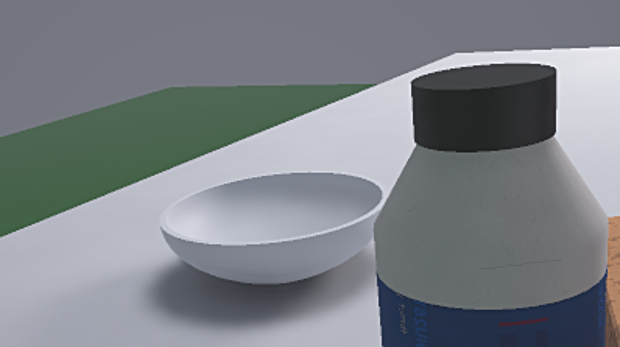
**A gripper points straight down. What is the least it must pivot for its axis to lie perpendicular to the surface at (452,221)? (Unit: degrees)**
59

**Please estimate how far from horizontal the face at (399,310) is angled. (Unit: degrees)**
90

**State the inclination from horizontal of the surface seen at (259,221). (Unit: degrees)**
37

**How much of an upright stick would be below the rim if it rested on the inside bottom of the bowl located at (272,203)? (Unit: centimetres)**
3.0

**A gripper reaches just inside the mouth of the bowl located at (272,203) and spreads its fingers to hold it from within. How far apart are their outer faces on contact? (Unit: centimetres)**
10.0

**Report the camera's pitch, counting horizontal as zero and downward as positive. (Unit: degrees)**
15

